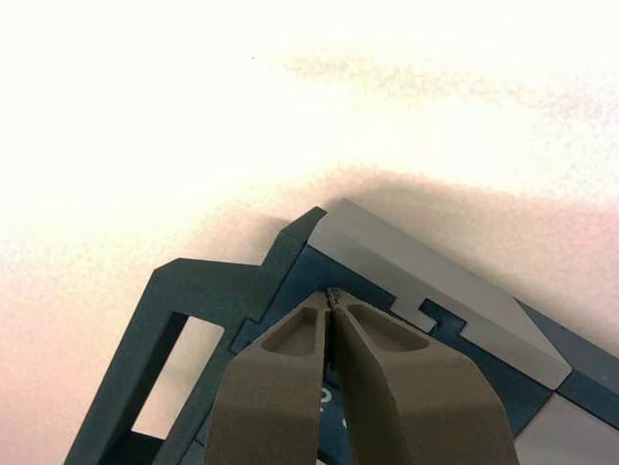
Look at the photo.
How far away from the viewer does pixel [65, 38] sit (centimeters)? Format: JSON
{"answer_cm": 25.2}

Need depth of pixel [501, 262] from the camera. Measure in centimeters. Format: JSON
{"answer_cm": 22.5}

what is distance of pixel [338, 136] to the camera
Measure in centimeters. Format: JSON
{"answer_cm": 23.0}

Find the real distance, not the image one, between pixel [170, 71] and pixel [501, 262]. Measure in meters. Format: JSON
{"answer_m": 0.219}

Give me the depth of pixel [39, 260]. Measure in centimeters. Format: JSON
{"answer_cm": 28.2}

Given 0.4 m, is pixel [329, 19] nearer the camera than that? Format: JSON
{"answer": true}

